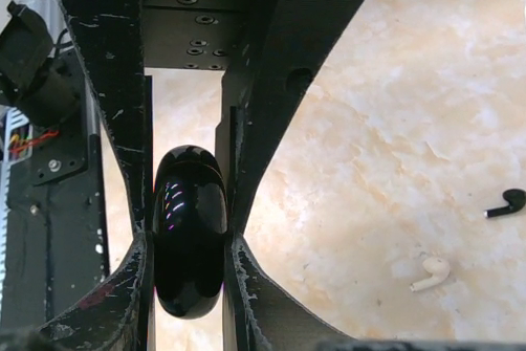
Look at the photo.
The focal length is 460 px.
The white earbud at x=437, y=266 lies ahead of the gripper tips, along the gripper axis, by 8.2 centimeters.
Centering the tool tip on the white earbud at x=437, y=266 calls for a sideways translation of 17.0 centimeters right.
